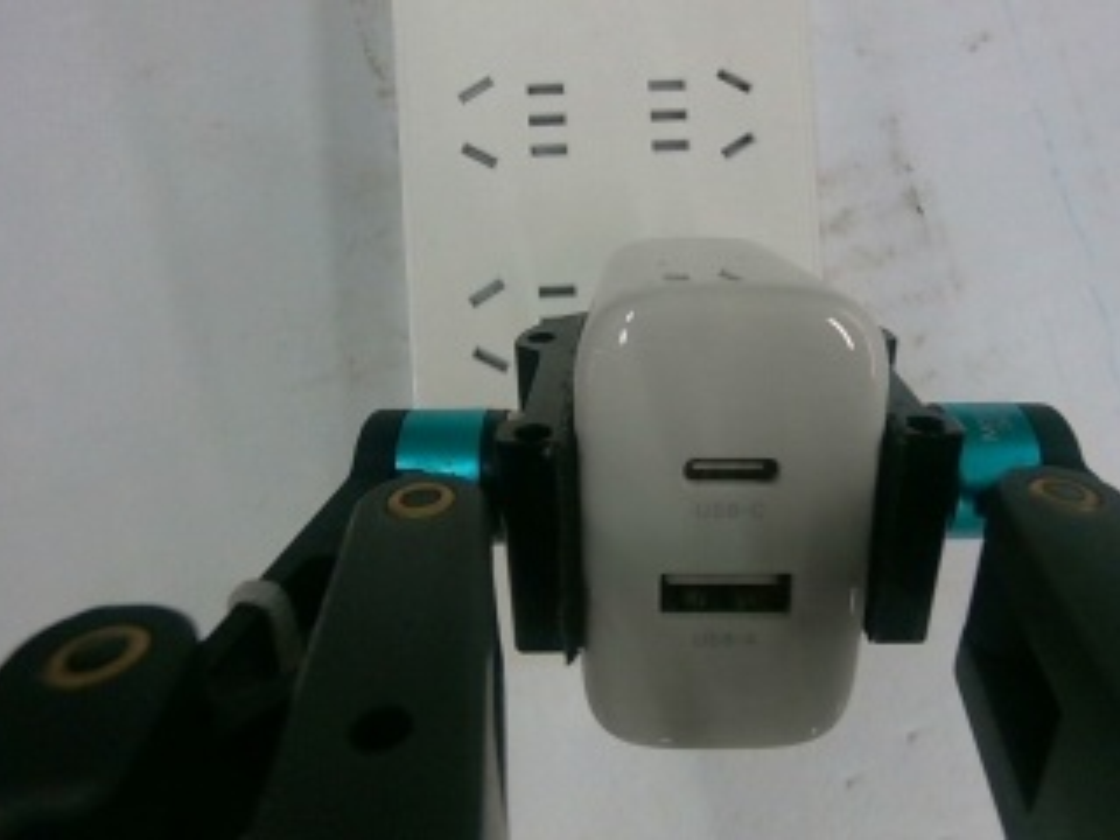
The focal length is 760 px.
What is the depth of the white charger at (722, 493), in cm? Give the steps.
Physical span ≈ 3.4 cm
Opposite edges: (582, 493), (873, 493)
Span in pixels = 873 - 582 = 291 px
Distance from the camera = focal length × physical span / span in pixels = 760 × 3.4 / 291 = 8.9 cm
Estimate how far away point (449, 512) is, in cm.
7.4
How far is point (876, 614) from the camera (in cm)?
9.2
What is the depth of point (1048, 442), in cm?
8.9
